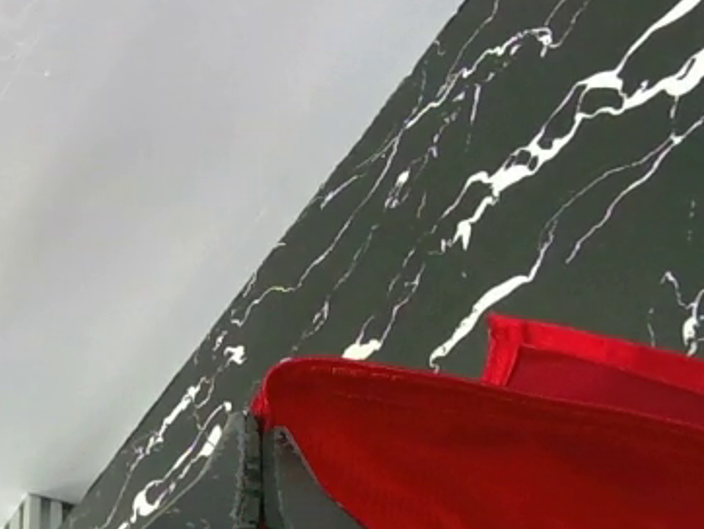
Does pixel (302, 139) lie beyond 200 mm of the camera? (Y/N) Y
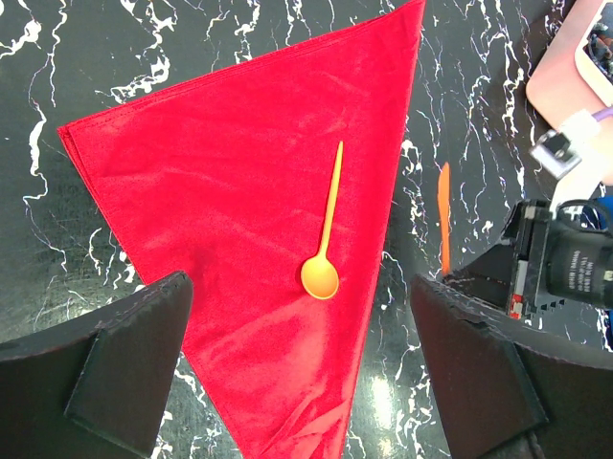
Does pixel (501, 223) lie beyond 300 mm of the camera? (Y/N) Y
